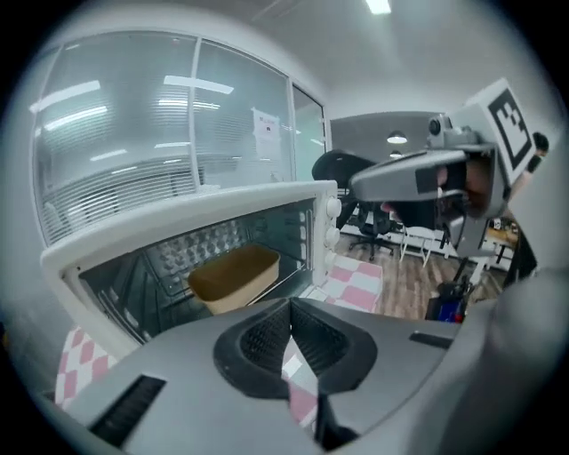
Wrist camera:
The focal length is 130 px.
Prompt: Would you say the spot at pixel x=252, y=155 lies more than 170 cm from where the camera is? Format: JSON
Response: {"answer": false}

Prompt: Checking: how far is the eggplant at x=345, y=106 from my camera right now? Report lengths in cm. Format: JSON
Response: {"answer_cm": null}

